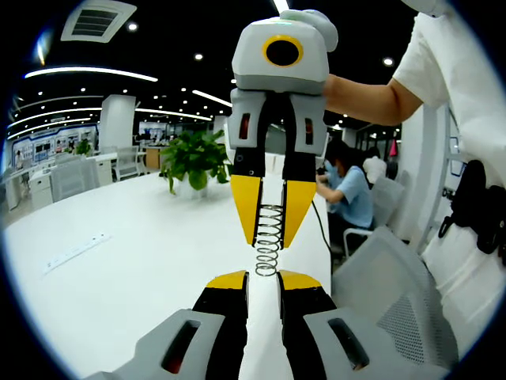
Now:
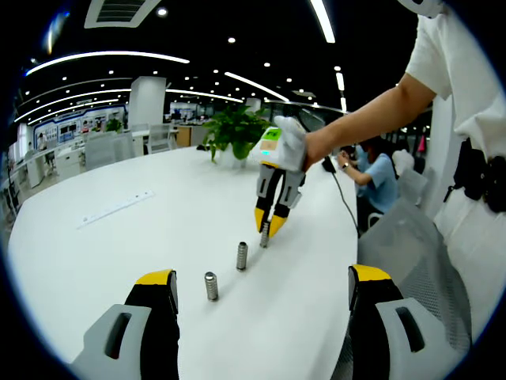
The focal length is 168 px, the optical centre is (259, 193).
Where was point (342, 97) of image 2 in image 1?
hidden
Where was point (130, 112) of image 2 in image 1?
[101, 133]
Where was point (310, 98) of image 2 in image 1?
hidden
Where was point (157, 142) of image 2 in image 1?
[126, 165]
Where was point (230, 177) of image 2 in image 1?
[191, 209]
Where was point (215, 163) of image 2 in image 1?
[174, 194]
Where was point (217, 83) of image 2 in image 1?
[185, 102]
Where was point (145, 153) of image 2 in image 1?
[114, 178]
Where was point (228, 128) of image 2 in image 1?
[183, 156]
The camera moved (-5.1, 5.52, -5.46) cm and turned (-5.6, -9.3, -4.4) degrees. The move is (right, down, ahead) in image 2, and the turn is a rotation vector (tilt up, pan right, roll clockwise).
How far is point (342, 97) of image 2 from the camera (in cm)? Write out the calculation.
In image 1: hidden, so can't triangulate
Estimated depth ~ 469.7 cm
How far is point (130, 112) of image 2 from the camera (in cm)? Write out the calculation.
In image 1: (101, 133)
Lens distortion: too large to triangulate
Estimated depth ~ 359.0 cm
